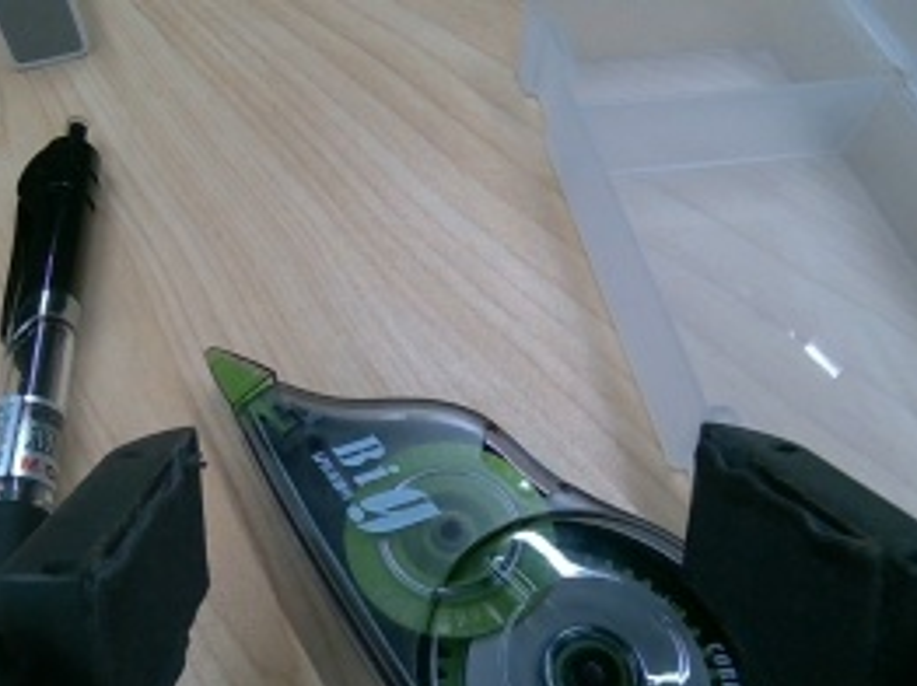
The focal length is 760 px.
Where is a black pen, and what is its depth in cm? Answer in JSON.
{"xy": [57, 180], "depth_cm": 15.5}
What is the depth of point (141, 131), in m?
0.177
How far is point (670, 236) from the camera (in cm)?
16.1
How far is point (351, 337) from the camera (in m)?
0.147
